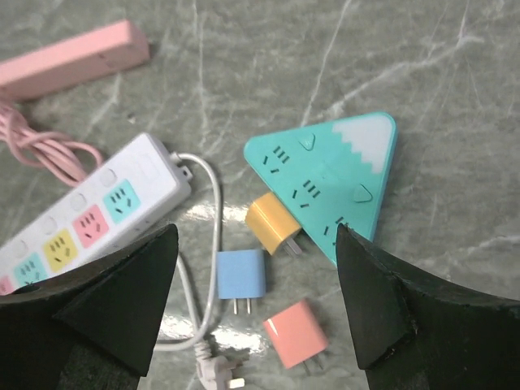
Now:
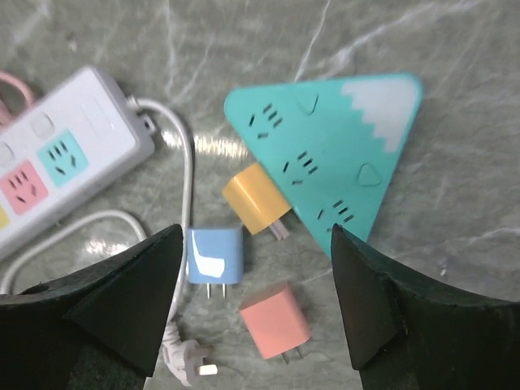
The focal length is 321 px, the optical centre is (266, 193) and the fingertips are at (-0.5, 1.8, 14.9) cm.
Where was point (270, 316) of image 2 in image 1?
[289, 327]
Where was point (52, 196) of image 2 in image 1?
[111, 231]
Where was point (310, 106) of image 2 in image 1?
[309, 143]
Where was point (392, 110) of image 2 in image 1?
[373, 139]
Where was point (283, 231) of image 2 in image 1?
[296, 247]
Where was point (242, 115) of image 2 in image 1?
[258, 157]
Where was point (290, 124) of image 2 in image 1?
[295, 160]
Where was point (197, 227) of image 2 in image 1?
[224, 250]
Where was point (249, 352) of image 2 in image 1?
[274, 368]
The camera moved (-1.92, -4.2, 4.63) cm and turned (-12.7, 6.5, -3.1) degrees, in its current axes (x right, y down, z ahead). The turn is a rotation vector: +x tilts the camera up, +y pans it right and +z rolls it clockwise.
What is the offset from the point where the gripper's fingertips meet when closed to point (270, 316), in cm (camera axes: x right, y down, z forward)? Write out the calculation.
Same point in image 1: (289, 327)
Lens distortion: small
Without the rotation = (289, 327) rotated by (12.7, -6.5, 3.1) degrees = (247, 249)
Shift in y = 249 - 316 = -67 px
Pixels from centre = 249 - 193 = 56 px
Depth = (focal length × move down - pixels from centre × move ahead) / shift = (321 × (-4.2) - 56 × 4.63) / (-67) = (-1348.2 - 259.28) / (-67) = -1607.48 / (-67) = 24.0 cm
Right of the camera = (x - centre x) × depth / focal length = (270 - 266) × 24.0 / 321 = 0.3 cm
Down from the camera = (y - centre y) × depth / focal length = (316 - 193) × 24.0 / 321 = 9.2 cm
Offset = (right, down, depth) - fingertips = (0.3, 9.2, 24.0) - (-0.5, 1.8, 14.9) = (0.8, 7.4, 9.1) cm
Between the fingers? no
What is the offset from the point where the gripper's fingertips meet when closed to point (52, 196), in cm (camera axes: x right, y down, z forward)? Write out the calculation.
Same point in image 1: (111, 231)
Lens distortion: small
Without the rotation = (111, 231) rotated by (12.7, -6.5, 3.1) degrees = (63, 150)
Shift in y = 150 - 196 = -46 px
Pixels from centre = 150 - 193 = -43 px
Depth = (focal length × move down - pixels from centre × move ahead) / shift = (321 × (-4.2) - (-43) × 4.63) / (-46) = (-1348.2 - (-199.09)) / (-46) = -1149.11 / (-46) = 25.0 cm
Right of the camera ≈ -16.9 cm
Down from the camera ≈ 0.2 cm
Offset = (right, down, depth) - fingertips = (-16.9, 0.2, 25.0) - (-0.5, 1.8, 14.9) = (-16.4, -1.6, 10.1) cm
Between the fingers? no
